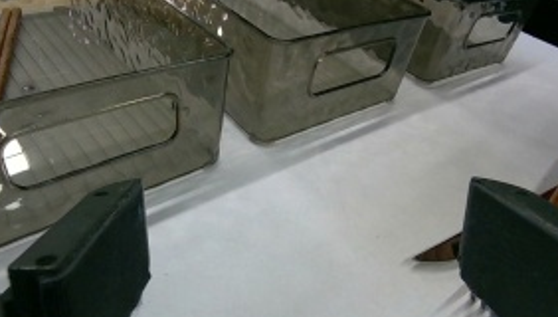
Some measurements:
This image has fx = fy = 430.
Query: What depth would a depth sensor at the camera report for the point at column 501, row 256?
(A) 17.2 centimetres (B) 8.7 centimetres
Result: (B)
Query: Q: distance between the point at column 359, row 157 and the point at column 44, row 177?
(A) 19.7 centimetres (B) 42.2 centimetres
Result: (A)
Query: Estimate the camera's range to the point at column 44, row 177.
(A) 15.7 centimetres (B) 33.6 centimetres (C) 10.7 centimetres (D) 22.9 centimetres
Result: (D)
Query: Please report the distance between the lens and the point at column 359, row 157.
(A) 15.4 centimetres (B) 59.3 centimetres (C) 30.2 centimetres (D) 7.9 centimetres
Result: (C)
